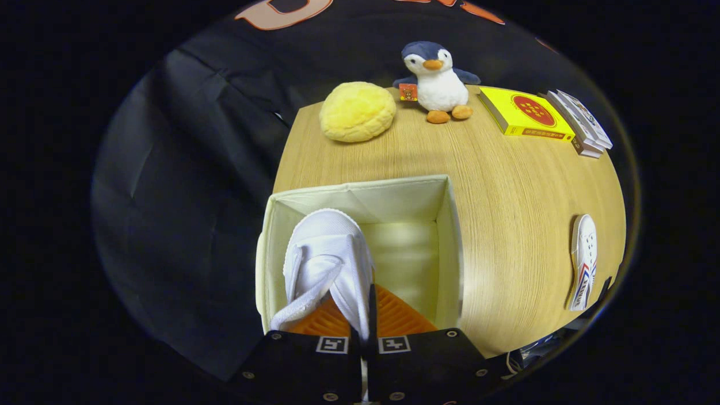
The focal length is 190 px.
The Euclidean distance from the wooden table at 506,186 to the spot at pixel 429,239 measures 0.199 m.
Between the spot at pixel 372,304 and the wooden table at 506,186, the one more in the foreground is the spot at pixel 372,304.
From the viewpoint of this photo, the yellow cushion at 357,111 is 0.323 m away.
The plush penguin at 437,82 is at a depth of 0.287 m.
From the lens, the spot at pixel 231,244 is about 0.612 m away.
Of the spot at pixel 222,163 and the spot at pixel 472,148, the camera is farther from the spot at pixel 222,163.
